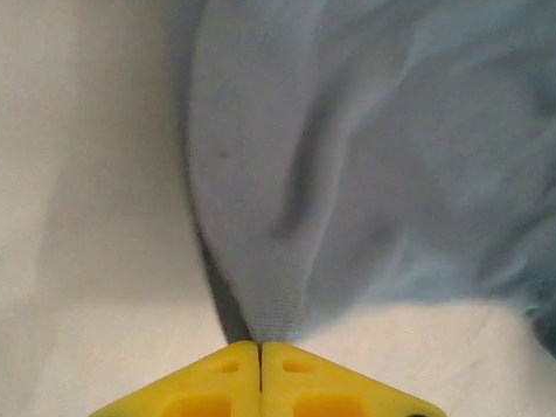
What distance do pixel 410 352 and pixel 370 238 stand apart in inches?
3.40

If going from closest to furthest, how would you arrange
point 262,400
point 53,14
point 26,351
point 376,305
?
point 262,400 → point 26,351 → point 53,14 → point 376,305

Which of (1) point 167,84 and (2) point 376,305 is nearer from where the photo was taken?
(1) point 167,84

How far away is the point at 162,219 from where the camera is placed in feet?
0.74

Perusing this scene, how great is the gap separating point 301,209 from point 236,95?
75 millimetres

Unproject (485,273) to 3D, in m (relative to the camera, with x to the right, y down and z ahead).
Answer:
(0.159, 0.050, 0.360)

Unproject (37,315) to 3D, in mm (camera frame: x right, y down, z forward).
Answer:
(-100, 45, 187)

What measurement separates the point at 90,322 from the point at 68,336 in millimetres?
10

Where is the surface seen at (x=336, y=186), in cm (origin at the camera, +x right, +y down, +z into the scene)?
(3.6, -1.4, 28.6)

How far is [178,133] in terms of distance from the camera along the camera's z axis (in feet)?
0.77

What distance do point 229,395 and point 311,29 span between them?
0.844ft

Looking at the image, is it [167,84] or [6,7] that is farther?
[167,84]

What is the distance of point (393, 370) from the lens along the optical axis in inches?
12.00

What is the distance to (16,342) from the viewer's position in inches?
7.12

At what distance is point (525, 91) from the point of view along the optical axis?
15.77 inches

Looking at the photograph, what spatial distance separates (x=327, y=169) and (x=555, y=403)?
1.063ft

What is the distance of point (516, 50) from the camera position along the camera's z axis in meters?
0.40

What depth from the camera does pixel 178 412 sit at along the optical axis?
0.07 m

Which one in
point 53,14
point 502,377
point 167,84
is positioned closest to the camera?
point 53,14

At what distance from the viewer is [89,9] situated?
0.705 ft

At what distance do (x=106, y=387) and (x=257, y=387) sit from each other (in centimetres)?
15.4

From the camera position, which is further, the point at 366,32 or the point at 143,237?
the point at 366,32

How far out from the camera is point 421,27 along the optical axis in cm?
33.9
